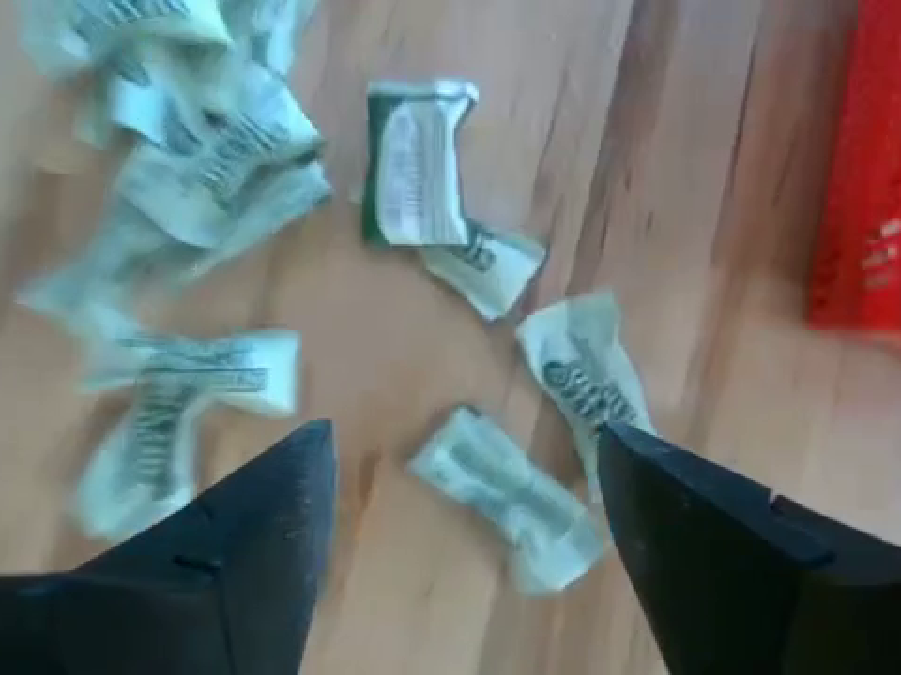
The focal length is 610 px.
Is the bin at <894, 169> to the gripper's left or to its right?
right
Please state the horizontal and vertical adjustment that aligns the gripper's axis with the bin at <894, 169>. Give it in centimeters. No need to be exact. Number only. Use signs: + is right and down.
[12, -4]
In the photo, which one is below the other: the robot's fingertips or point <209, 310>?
the robot's fingertips
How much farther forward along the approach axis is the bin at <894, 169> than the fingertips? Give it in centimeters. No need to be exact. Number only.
7
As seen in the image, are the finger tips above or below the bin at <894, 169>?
below
